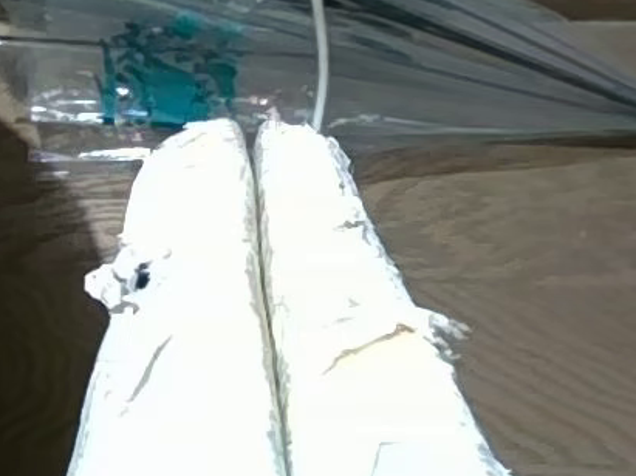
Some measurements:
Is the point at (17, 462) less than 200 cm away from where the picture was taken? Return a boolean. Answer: true
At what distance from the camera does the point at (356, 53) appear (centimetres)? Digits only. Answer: 71.5
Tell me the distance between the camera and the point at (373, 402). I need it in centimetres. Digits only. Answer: 7.7
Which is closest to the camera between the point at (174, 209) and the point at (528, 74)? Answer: point at (174, 209)
